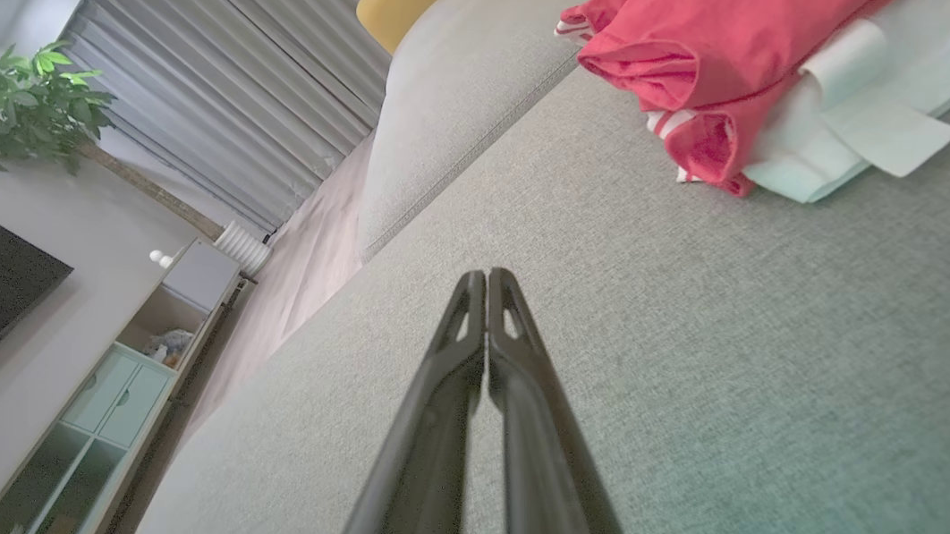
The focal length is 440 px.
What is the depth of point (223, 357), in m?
2.37
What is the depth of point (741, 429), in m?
0.13
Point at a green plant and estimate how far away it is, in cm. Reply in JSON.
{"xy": [38, 103], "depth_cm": 237.4}
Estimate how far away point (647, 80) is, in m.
0.18
